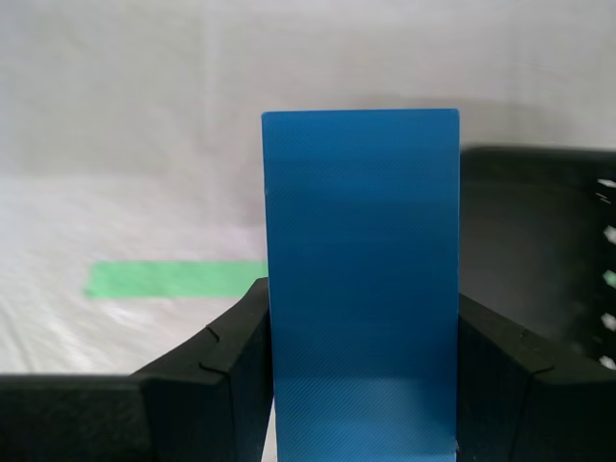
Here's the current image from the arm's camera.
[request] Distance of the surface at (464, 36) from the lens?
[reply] 8.2 in
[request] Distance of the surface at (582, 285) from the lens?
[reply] 8.6 in
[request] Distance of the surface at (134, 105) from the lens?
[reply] 7.7 in
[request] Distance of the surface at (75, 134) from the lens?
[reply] 7.6 in
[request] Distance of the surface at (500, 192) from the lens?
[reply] 8.4 in
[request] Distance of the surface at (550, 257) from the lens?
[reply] 8.5 in
